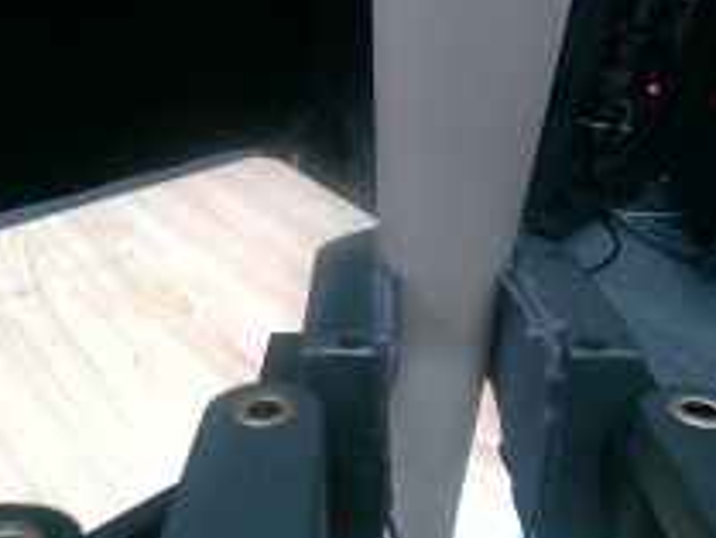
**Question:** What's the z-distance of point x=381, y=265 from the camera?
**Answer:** I'd say 9.2 cm.

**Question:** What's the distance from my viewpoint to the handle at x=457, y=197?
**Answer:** I'd say 8.1 cm.

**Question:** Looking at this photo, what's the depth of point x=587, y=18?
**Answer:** I'd say 150.4 cm.

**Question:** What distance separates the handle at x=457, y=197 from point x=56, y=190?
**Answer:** About 164.0 cm, straight-line.

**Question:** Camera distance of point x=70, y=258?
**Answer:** Maybe 53.4 cm.

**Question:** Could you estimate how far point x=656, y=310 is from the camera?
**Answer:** 159.6 cm.

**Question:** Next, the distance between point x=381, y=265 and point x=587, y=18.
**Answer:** Best guess: 157.1 cm.

